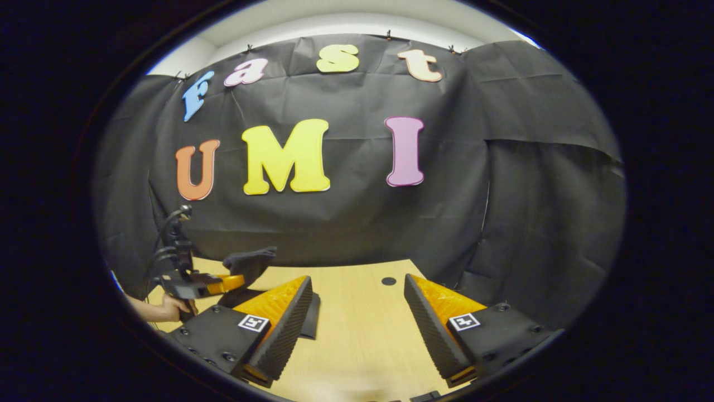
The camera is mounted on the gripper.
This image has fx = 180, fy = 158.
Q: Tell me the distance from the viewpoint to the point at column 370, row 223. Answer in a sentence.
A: The range from the camera to the point at column 370, row 223 is 75.6 cm.
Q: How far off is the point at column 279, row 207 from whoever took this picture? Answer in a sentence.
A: From the look of it, the point at column 279, row 207 is 70.9 cm from the camera.
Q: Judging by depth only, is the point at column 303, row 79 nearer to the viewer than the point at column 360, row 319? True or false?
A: False.
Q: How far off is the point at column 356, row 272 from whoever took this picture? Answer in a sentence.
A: The point at column 356, row 272 sits 71.1 cm from the camera.
